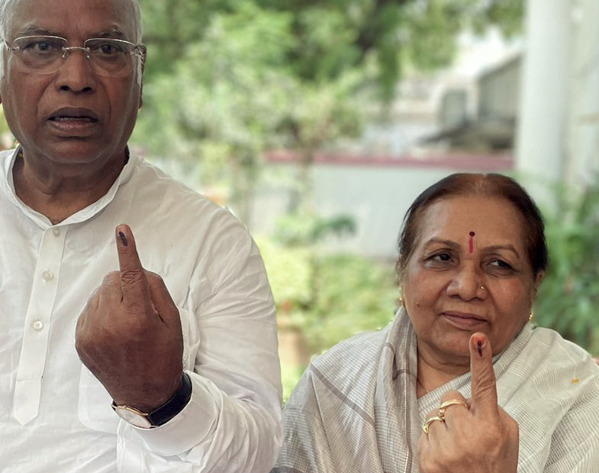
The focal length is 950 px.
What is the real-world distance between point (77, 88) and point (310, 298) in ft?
25.2

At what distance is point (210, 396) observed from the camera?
1282mm

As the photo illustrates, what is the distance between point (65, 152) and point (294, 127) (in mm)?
11419

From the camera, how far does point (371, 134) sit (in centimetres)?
2074

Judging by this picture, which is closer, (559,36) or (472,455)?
(472,455)

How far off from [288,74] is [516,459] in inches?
478

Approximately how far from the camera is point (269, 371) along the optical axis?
1.43 metres

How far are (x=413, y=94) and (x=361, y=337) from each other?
32329 mm

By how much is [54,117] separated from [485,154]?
53.2 ft

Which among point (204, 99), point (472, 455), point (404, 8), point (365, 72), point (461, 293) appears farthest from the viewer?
point (404, 8)

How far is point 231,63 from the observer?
12.2 m

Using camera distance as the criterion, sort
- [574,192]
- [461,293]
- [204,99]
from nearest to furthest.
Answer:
[461,293]
[574,192]
[204,99]

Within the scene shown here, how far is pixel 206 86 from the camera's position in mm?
12211

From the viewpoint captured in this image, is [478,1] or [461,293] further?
[478,1]

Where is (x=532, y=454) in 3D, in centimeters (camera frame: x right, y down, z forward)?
(38, 35, 156)

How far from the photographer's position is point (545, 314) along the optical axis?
8.07 metres

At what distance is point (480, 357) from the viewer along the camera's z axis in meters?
1.35

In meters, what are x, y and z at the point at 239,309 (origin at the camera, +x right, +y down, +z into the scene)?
(-0.09, 0.11, 1.46)

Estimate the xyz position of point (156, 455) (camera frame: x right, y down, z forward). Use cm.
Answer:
(-20, 30, 128)

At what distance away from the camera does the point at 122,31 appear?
1526 mm

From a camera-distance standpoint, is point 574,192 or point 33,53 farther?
point 574,192

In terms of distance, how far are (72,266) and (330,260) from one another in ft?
28.5

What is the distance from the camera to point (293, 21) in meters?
16.2
